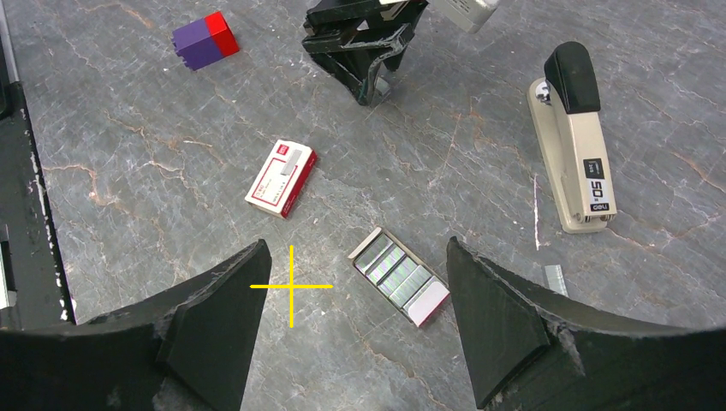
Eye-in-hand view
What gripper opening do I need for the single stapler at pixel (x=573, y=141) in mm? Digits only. 52
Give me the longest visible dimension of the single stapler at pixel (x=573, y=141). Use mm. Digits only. 149
